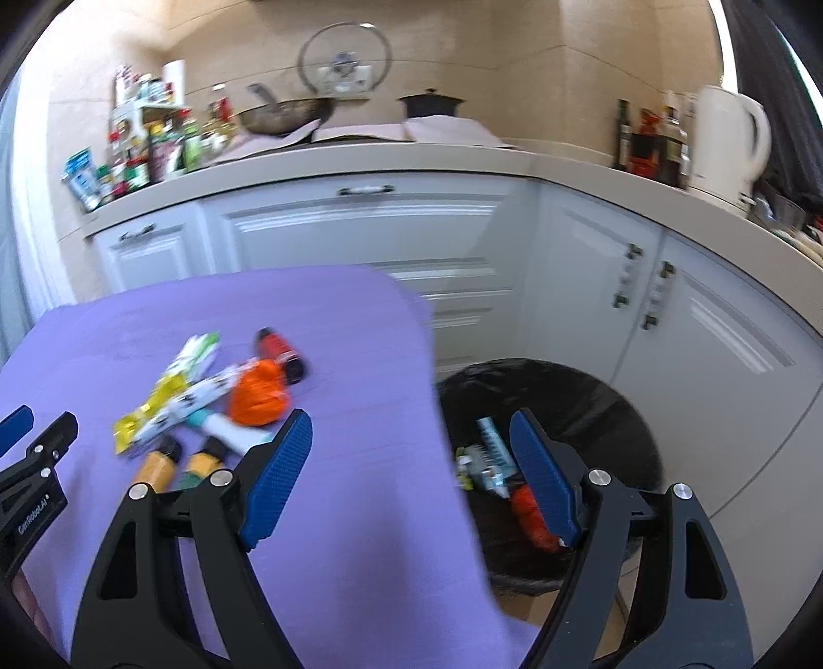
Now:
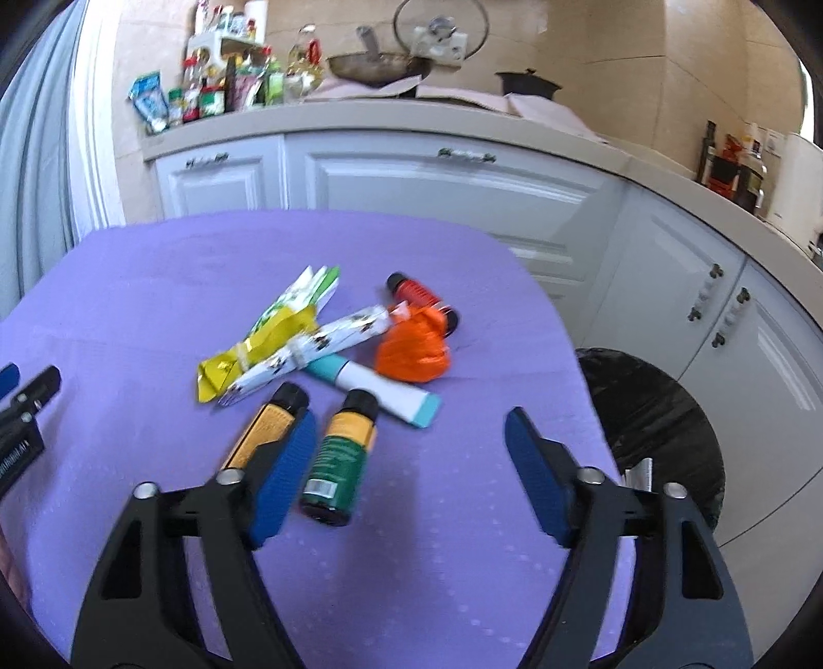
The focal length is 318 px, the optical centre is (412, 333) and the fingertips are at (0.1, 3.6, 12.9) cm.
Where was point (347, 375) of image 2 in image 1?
[208, 425]
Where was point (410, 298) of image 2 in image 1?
[264, 352]
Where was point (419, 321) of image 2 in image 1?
[251, 375]
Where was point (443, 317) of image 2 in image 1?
[278, 367]
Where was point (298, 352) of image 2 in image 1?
[174, 410]
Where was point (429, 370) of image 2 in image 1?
[264, 414]
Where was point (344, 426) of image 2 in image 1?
[194, 464]
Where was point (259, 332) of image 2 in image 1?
[152, 396]
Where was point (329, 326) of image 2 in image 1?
[195, 386]
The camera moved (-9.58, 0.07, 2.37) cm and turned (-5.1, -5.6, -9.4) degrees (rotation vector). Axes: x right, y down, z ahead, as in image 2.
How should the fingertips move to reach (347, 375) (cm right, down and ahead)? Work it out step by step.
In image 1: (208, 425)
Lens distortion: too large to triangulate
Depth by eye ≈ 17.9 cm
Right of the camera = (x - centre x) × depth / focal length = (347 - 412) × 17.9 / 318 = -3.7 cm
Down from the camera = (y - centre y) × depth / focal length = (375 - 333) × 17.9 / 318 = 2.4 cm
Offset = (right, down, depth) - fingertips = (-3.7, 2.4, 17.9) - (0.1, 3.6, 12.9) = (-3.8, -1.2, 5.0) cm
Is that point where the fingertips would close? no
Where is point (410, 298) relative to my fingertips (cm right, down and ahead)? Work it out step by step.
In image 1: (264, 352)
Lens distortion: too large to triangulate
Depth by eye ≈ 23.6 cm
Right of the camera = (x - centre x) × depth / focal length = (410 - 412) × 23.6 / 318 = -0.1 cm
Down from the camera = (y - centre y) × depth / focal length = (298 - 333) × 23.6 / 318 = -2.6 cm
Offset = (right, down, depth) - fingertips = (-0.1, -2.6, 23.6) - (0.1, 3.6, 12.9) = (-0.2, -6.2, 10.7) cm
Is that point where the fingertips would close? no
